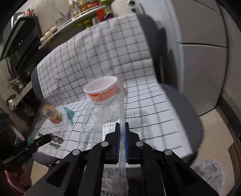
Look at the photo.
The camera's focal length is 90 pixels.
Measured from the camera, the closer of the spot at x=109, y=68 and the spot at x=127, y=109 is the spot at x=127, y=109.
The nearer to the camera, of the spot at x=69, y=83 and the spot at x=88, y=46, is the spot at x=88, y=46.
From the lens, the spot at x=66, y=130 is about 30 cm away.
The range from the camera to the spot at x=147, y=100 is 31 cm.
The scene depth at the spot at x=111, y=32 is 32 cm.
